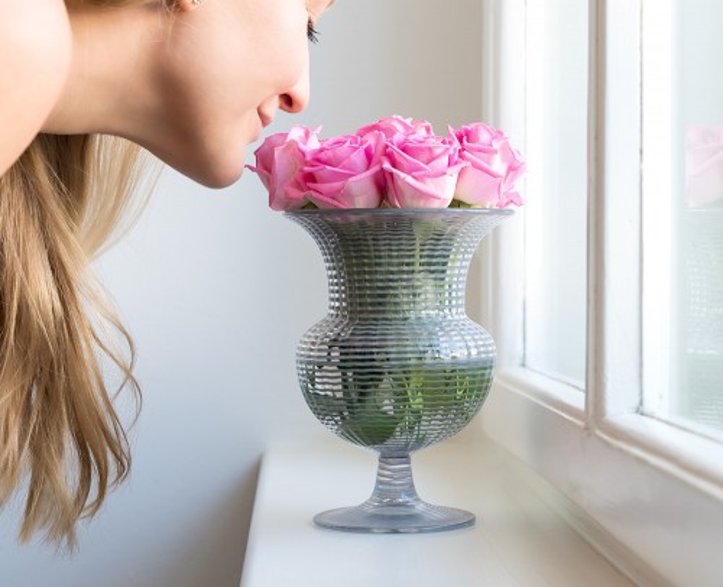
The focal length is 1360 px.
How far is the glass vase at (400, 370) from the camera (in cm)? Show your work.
Edges: (400, 207), (400, 533)
True size ≈ 25.2 cm
Apparent size = 533 - 207 = 326 px
Depth = focal length × true size / apparent size = 1360 × 25.2 / 326 = 105.1 cm
